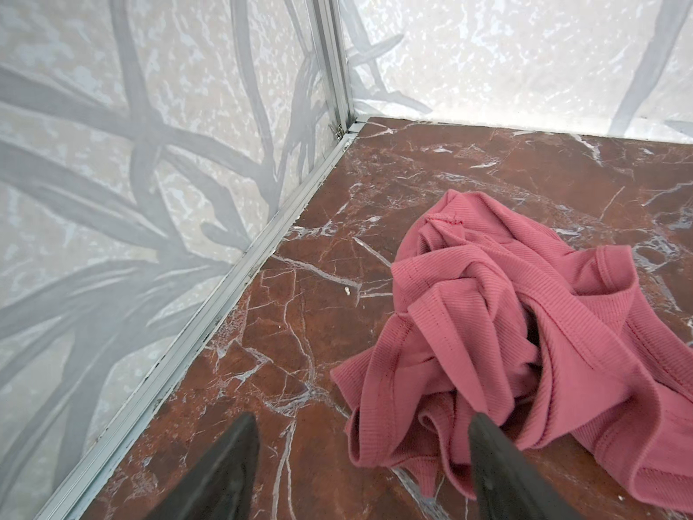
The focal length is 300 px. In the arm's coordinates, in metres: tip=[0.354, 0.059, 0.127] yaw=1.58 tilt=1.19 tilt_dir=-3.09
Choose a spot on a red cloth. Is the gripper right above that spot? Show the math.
Red cloth: pixel (680, 423)
Where the gripper would land: (388, 485)
Gap right in the image ≈ 0.179 m
Gap up in the image ≈ 0.023 m
Image right, in the arm's axes = (cos(yaw), sin(yaw)) = (cos(1.58), sin(1.58)) = (-0.009, 1.000)
Image up, in the arm's axes = (-sin(yaw), cos(yaw)) = (-1.000, -0.009)
Move = gap right · image right + gap up · image up = 0.179 · (-0.009, 1.000) + 0.023 · (-1.000, -0.009) = (-0.025, 0.179) m
New position = tip + move = (0.354, 0.059) + (-0.025, 0.179) = (0.329, 0.238) m
Length of the move = √((-0.025)² + 0.179²) = 0.181 m
Lined up (within 0.02 m)? 0.181 ≥ 0.02, so no
